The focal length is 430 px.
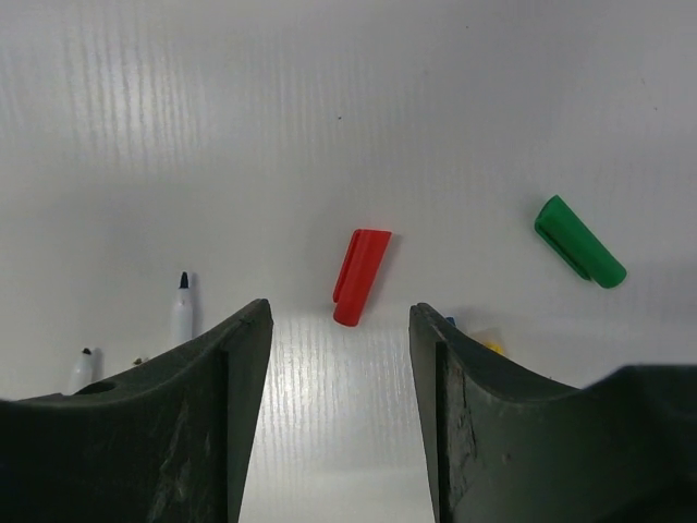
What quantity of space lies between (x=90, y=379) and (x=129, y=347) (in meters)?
0.026

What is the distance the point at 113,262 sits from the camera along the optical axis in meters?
0.186

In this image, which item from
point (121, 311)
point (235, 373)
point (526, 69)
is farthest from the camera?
point (121, 311)

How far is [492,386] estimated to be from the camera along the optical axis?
0.077 m

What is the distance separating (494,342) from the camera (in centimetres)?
17.9

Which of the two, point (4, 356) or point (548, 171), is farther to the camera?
point (4, 356)

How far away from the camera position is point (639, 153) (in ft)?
0.539

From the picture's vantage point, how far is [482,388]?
0.075m

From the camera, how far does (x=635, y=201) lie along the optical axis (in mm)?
167

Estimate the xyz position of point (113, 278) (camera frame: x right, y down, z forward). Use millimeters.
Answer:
(-107, 9, 187)

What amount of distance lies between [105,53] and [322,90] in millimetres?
91

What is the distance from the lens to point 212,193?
0.585 ft

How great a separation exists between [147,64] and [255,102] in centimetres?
4.7

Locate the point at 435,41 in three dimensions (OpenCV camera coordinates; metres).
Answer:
(0.030, -0.083, 0.163)

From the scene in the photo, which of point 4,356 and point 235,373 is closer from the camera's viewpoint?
point 235,373

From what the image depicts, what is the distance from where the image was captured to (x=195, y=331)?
0.615 ft

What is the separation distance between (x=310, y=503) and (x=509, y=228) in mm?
153

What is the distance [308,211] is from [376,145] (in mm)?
38

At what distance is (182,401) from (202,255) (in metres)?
0.115

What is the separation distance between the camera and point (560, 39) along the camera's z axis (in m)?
0.160

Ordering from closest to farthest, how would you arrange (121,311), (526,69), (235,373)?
1. (235,373)
2. (526,69)
3. (121,311)

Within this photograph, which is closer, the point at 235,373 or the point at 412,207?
the point at 235,373

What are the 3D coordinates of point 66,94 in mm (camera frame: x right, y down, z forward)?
(-121, -68, 176)
